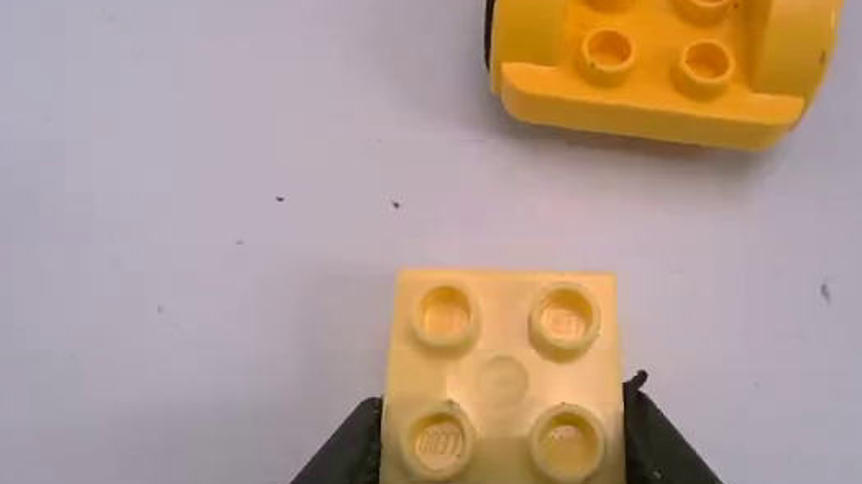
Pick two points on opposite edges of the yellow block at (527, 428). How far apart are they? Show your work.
Physical size ~ 3.2 cm
Edges: (383, 428), (623, 428)
Size in the image = 623 - 383 = 240 px
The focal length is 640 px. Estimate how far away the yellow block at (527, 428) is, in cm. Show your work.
Distance = focal length * physical size / size in the image = 640 * 3.2 / 240 = 8.5 cm
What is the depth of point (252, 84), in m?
0.131
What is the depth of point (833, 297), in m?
0.113
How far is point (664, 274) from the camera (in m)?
0.115
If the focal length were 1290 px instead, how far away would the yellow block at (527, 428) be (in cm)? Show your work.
Distance = focal length * physical size / size in the image = 1290 * 3.2 / 240 = 17.2 cm
